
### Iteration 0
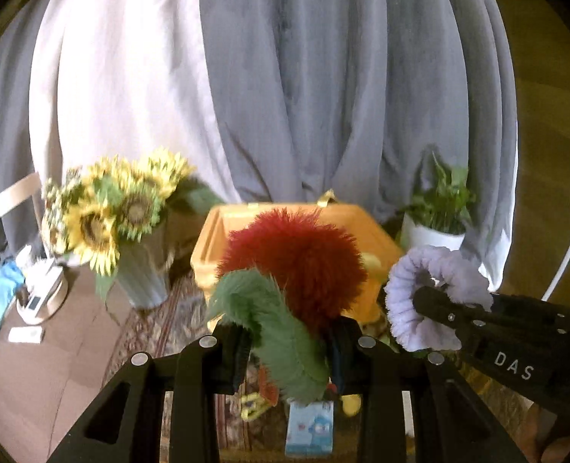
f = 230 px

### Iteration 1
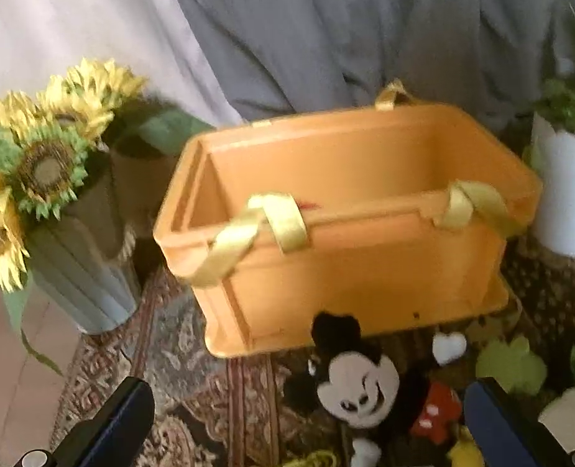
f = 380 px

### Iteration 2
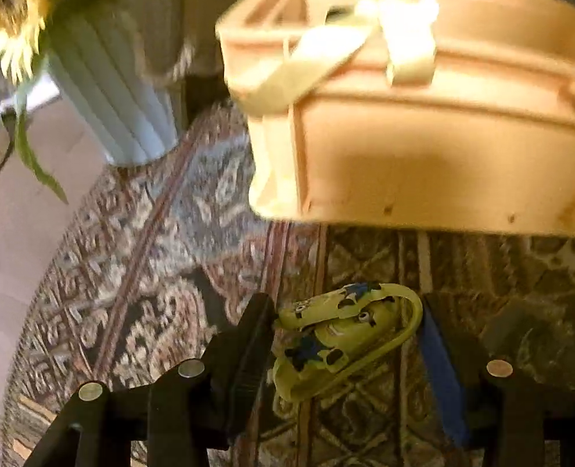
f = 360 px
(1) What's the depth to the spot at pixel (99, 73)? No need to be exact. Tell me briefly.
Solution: Maybe 223mm.
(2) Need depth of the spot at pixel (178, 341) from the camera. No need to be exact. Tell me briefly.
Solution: It's about 213mm away.
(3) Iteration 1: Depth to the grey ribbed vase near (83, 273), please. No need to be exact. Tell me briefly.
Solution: Roughly 327mm.
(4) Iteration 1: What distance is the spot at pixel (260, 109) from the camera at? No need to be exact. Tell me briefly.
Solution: About 505mm from the camera.
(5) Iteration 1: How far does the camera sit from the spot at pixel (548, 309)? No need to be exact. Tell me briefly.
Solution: The depth is 316mm.
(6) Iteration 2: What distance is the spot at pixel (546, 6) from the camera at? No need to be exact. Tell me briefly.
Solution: Estimated at 214mm.
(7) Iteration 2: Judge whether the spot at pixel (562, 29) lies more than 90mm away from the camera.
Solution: yes
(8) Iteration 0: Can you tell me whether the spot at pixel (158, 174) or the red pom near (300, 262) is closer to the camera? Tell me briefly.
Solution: That would be the red pom near (300, 262).
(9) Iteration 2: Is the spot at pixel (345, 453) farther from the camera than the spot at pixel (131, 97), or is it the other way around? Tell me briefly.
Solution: The more distant is the spot at pixel (131, 97).
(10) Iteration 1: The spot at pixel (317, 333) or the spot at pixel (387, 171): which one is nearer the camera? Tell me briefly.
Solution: The spot at pixel (317, 333).
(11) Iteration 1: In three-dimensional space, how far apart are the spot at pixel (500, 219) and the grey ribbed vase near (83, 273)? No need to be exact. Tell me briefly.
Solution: Straight line: 358mm.
